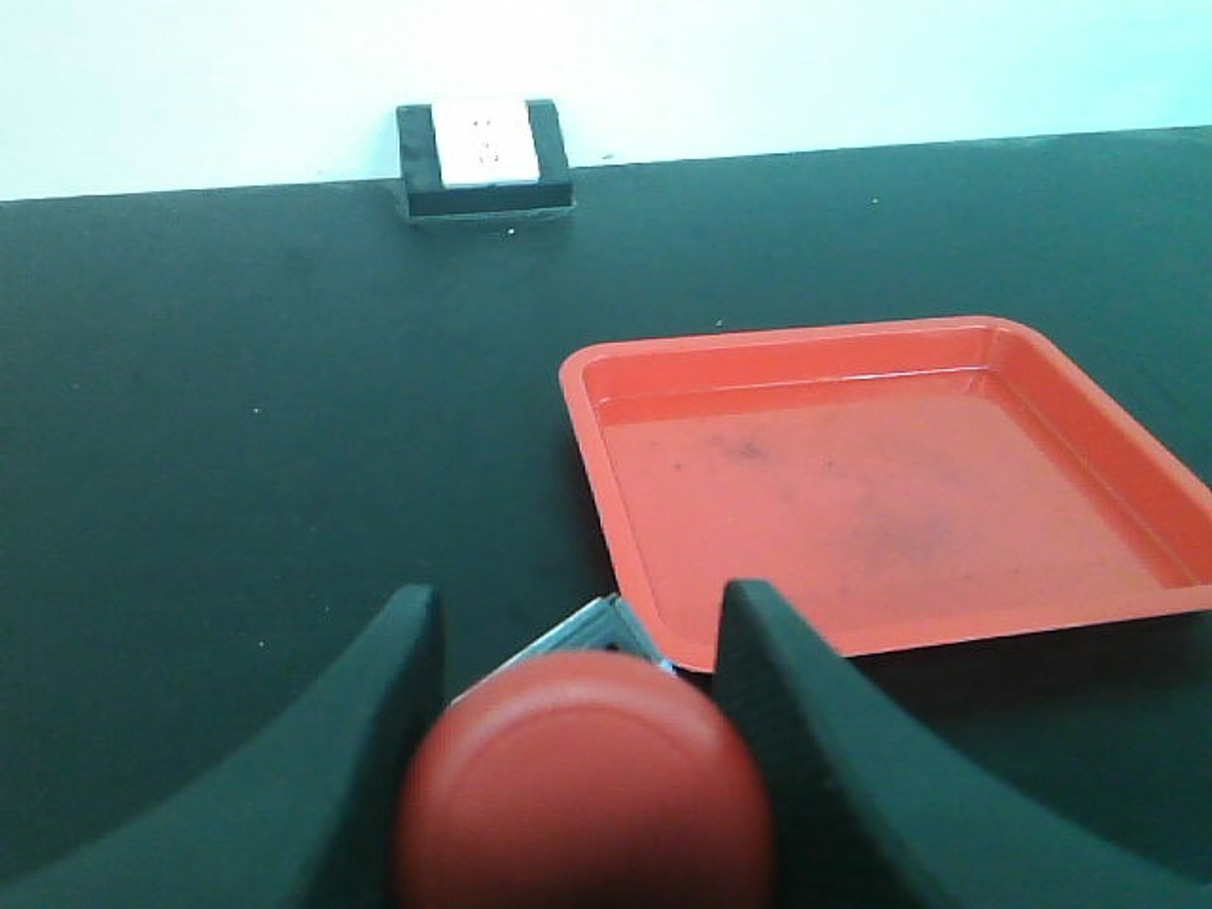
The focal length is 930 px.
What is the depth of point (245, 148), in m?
0.839
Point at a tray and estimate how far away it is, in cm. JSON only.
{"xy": [932, 481], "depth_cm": 55.3}
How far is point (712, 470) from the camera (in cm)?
55.2
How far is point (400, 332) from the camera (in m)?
0.671
